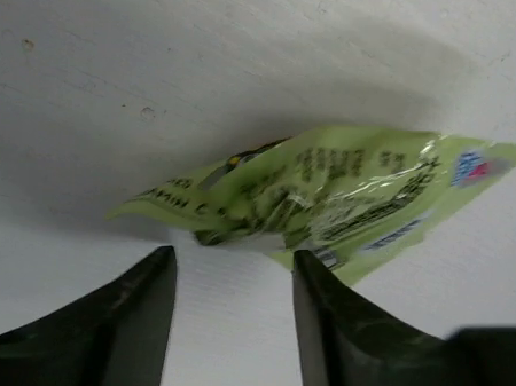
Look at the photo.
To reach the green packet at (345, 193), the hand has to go right.
